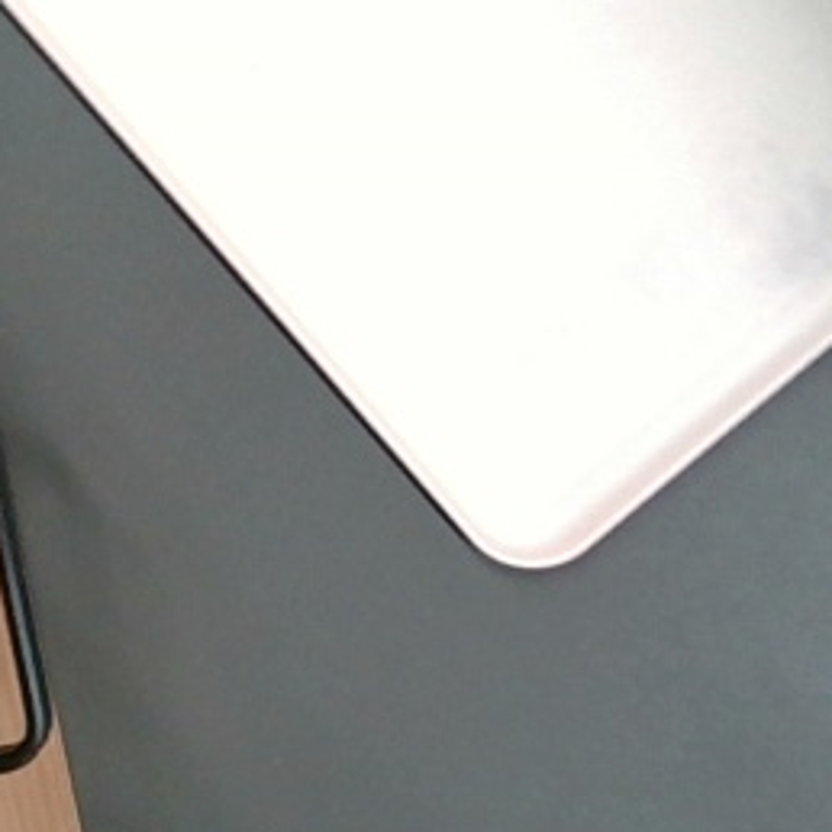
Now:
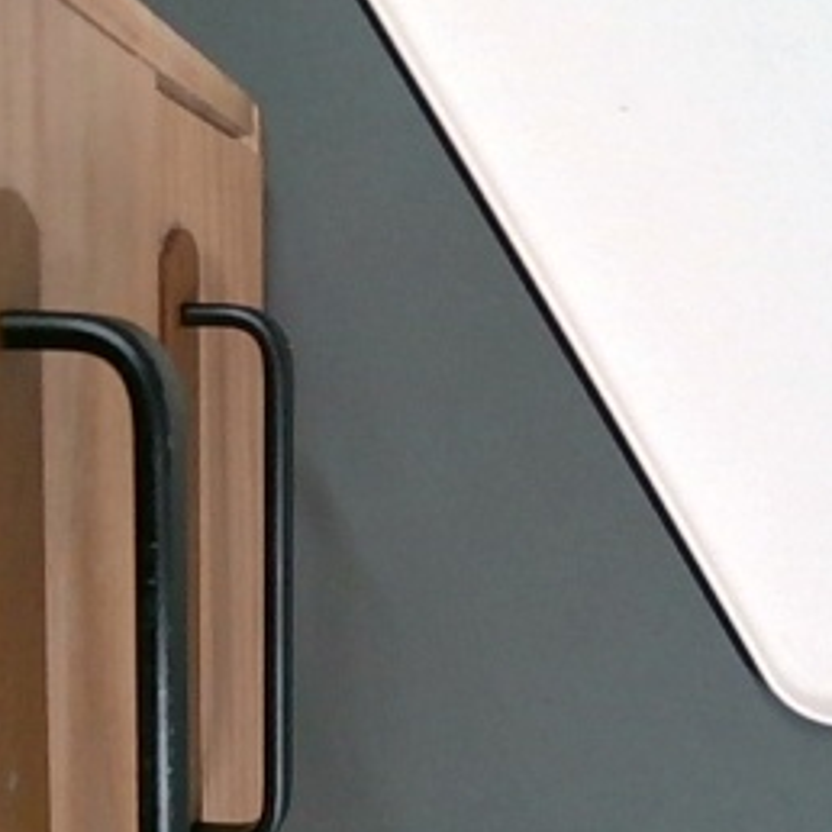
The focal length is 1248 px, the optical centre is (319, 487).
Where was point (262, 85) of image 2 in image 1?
out of view
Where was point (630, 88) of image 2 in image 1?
[253, 49]
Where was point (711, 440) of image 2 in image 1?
[384, 342]
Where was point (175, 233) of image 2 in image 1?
out of view
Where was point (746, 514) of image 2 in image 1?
[428, 400]
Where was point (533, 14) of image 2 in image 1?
out of view
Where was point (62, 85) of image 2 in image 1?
out of view
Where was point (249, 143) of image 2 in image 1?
out of view
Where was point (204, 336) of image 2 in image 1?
out of view
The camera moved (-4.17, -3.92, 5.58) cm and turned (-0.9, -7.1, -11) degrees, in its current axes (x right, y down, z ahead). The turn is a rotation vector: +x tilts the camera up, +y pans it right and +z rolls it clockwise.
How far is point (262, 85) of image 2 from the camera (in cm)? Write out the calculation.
Match in image 1: out of view, so can't triangulate
Estimated depth ≈ 47.6 cm
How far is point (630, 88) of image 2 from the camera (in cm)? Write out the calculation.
Match in image 1: (253, 49)
Lens distortion: small
With the camera's turn undone = (253, 49) rotated by (0.9, 7.1, 11) degrees = (495, 35)
Disparity in x = 495 - 630 = -135 px
Pixels from centre = 495 - 319 = 176 px
Depth = (focal length * move right - pixels from centre * move ahead) / disparity = (1248 * (-4.17) - 176 * 5.58) / (-135) = (-5204.16 - 982.08) / (-135) = -6186.24 / (-135) = 45.8 cm
